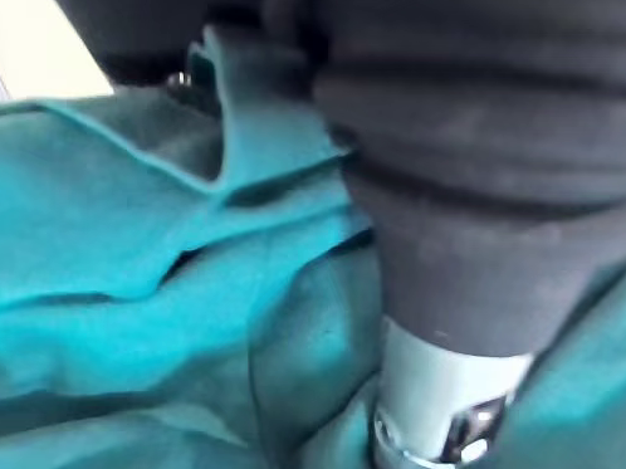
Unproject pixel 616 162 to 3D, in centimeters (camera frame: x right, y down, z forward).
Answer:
(5.8, -1.4, 7.6)

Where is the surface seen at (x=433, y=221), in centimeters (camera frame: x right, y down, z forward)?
(1.9, -0.2, 6.2)

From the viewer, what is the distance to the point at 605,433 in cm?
7.9

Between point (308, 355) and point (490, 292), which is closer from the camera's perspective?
point (490, 292)

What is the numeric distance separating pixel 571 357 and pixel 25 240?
115mm

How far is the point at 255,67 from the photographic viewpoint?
83 millimetres

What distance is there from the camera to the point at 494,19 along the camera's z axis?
7.8 cm

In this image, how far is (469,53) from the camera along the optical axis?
0.082 metres

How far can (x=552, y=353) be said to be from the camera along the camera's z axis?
3.18 inches

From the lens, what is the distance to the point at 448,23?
8.3 cm

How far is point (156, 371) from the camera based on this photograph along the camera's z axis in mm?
82

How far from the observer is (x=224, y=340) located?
0.276 ft

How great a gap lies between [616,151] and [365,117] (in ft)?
0.163

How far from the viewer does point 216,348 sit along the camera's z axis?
0.084m

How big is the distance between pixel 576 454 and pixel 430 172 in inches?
2.72

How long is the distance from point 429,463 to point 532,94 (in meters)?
0.076

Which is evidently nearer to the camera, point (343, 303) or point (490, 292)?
point (490, 292)

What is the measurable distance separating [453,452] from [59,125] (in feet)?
0.335

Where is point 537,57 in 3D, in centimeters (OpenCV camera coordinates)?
(4.2, -3.3, 7.6)

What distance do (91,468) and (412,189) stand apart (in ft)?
0.284
